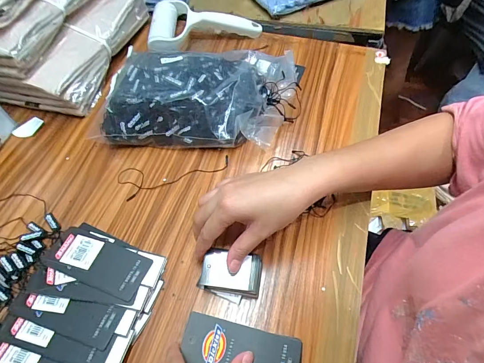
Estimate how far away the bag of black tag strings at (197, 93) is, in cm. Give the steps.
Opposite edges: (105, 99), (293, 98)
True size ≈ 26.8 cm
Size in pixels = √((293 − 105)² + (99 − 98)²) = 188 px
Focal length ≈ 310 px
Depth = focal length × true size / size in pixels = 310 × 26.8 / 188 = 44.2 cm
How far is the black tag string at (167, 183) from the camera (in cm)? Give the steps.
Opposite edges: (133, 186), (228, 155)
True size ≈ 13.2 cm
Size in pixels = √((228 − 133)² + (186 − 155)²) = 100 px
Depth = focal length × true size / size in pixels = 310 × 13.2 / 100 = 40.9 cm
